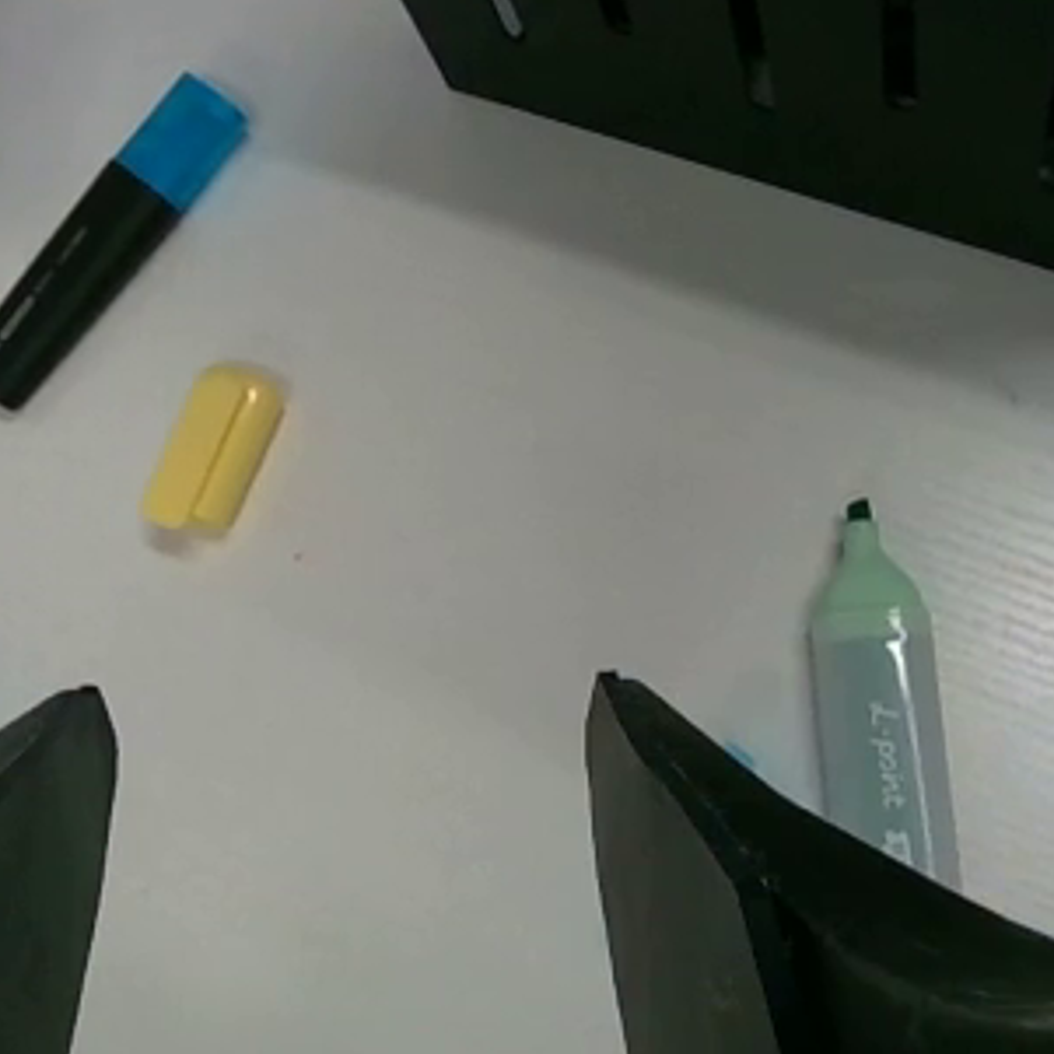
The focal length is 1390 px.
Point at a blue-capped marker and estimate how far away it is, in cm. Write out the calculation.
Location: (145, 194)
Endpoints: (67, 214), (134, 269)
Span in pixels = √((134 - 67)² + (269 - 214)²) = 87 px
True span ≈ 2.5 cm
Depth = focal length × true span / span in pixels = 1390 × 2.5 / 87 = 39.9 cm
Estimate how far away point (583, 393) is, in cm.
33.1
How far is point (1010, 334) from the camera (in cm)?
30.1
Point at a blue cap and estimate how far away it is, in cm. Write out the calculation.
Location: (197, 127)
Endpoints: (148, 187), (220, 96)
Span in pixels = √((220 - 148)² + (187 - 96)²) = 116 px
True span ≈ 3.2 cm
Depth = focal length × true span / span in pixels = 1390 × 3.2 / 116 = 38.3 cm
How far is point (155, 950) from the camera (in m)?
0.33
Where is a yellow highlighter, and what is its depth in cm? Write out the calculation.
Location: (215, 456)
Endpoints: (178, 530), (254, 368)
Span in pixels = √((254 - 178)² + (530 - 368)²) = 179 px
True span ≈ 4.5 cm
Depth = focal length × true span / span in pixels = 1390 × 4.5 / 179 = 34.9 cm
